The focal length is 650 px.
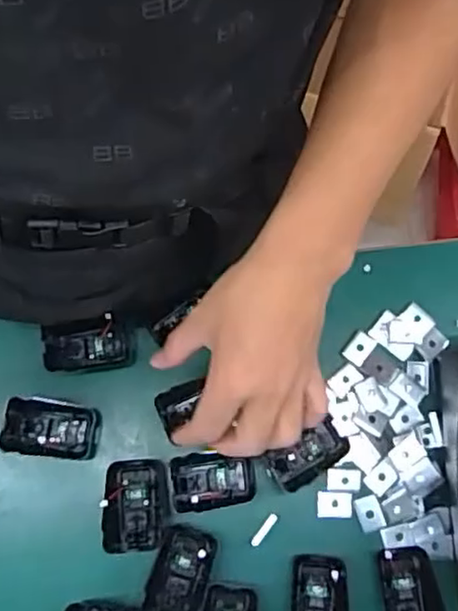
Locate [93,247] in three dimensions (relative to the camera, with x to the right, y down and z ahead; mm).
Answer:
(-83, -36, 401)

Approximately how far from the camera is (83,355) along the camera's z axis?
1.810 ft

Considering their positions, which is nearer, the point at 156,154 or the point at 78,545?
the point at 156,154

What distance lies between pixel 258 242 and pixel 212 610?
303 mm

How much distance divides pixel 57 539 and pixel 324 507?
0.714ft

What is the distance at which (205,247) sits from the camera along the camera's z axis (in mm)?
443

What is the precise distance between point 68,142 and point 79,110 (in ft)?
0.06

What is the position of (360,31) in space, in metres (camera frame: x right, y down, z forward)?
(0.075, -0.156, 0.360)

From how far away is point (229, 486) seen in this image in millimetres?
528

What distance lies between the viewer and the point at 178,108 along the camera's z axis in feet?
0.97

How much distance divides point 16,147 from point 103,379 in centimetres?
28.5

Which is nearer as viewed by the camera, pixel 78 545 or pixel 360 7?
pixel 360 7

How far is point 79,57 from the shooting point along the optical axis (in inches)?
10.57

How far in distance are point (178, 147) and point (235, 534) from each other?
33.3cm

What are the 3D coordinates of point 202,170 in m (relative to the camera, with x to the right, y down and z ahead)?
(-0.014, -0.075, 0.356)

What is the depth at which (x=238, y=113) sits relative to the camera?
0.34m

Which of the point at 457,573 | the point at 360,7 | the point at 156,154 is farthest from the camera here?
the point at 457,573

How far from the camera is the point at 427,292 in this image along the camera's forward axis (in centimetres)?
58.1

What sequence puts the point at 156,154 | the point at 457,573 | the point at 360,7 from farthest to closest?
the point at 457,573 > the point at 360,7 > the point at 156,154

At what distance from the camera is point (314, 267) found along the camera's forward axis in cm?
37.4

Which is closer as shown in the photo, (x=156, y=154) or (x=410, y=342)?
(x=156, y=154)

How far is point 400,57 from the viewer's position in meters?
0.34

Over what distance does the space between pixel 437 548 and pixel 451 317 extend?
19.4 cm
